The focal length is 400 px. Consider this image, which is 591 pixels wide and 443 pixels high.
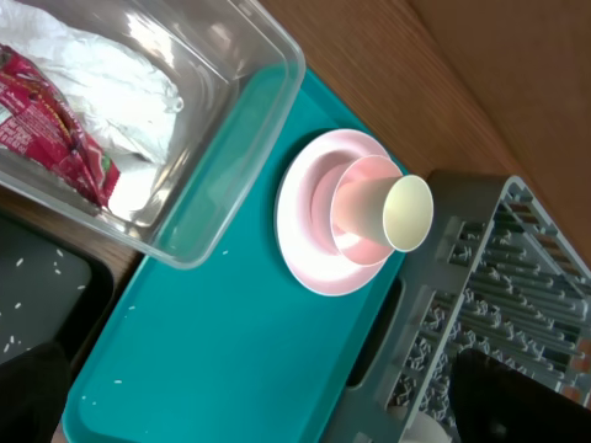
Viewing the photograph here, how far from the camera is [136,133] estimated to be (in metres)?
0.305

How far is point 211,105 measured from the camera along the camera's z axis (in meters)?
0.360

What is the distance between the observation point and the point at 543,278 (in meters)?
0.739

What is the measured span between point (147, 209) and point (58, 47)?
0.455 ft

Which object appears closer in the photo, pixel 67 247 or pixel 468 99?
pixel 67 247

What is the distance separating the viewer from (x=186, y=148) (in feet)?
1.150

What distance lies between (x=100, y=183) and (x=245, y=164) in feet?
0.368

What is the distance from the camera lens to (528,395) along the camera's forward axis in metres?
0.073

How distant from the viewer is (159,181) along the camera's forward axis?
340 millimetres

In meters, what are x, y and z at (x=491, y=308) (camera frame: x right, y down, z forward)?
(0.320, 0.142, 0.682)

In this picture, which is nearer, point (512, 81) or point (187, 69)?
point (187, 69)

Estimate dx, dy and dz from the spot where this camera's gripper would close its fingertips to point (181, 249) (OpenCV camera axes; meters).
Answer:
(-0.077, -0.013, 0.200)

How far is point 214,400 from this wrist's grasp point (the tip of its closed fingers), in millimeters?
352

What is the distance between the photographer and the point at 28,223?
28.8 cm

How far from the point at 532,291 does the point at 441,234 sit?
0.374m

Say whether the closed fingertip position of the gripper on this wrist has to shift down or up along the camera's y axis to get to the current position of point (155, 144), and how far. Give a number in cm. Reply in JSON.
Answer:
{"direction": "up", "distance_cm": 9.7}

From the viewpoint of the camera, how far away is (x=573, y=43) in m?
0.467

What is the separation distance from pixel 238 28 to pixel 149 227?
17.7 cm

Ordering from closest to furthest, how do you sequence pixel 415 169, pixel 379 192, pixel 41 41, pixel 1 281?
pixel 41 41 → pixel 1 281 → pixel 379 192 → pixel 415 169

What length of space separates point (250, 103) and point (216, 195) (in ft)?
0.316

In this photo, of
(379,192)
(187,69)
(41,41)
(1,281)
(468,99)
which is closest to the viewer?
(41,41)

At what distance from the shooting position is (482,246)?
484mm

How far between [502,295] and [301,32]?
20.32 inches

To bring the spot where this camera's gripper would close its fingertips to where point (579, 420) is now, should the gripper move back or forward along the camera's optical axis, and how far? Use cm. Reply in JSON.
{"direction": "back", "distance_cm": 2.9}

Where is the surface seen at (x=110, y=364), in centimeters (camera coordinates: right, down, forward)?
(-16.3, 12.6, 33.7)

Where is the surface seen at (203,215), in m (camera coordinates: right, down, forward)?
(-0.071, -0.004, 0.304)

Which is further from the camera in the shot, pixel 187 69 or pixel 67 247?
pixel 187 69
